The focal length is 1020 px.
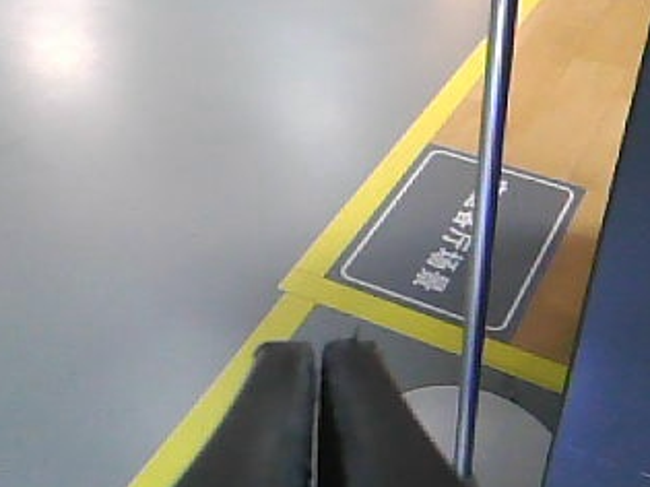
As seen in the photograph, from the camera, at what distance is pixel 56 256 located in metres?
1.635

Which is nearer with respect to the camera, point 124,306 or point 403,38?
point 124,306

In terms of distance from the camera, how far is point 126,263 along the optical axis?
5.342 feet

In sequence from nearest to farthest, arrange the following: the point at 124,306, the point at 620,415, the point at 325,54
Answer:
the point at 620,415 < the point at 124,306 < the point at 325,54

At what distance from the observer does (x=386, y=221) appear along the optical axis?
171.7 cm

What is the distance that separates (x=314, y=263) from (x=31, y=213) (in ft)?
1.623

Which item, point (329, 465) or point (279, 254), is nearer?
point (329, 465)

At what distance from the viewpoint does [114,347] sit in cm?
148.1

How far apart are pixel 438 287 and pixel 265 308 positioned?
0.270 m

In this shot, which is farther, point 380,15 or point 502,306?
point 380,15

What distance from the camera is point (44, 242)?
1667mm

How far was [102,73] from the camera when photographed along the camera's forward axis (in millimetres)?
2111

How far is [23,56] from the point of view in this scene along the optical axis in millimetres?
2174

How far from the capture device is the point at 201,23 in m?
2.299

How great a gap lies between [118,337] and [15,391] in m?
0.161

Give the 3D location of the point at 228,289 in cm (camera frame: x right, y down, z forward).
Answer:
(-14.7, 7.1, 157.9)

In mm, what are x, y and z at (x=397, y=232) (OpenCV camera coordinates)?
(123, -20, 1691)

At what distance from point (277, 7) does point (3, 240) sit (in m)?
0.979

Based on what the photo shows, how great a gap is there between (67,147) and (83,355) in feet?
1.830

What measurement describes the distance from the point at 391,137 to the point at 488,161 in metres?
0.949

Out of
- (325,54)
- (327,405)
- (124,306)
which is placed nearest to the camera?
(327,405)

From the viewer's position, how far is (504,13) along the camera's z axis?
0.869 metres

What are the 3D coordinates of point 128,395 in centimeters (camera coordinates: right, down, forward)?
(-26.5, 20.6, 141.5)
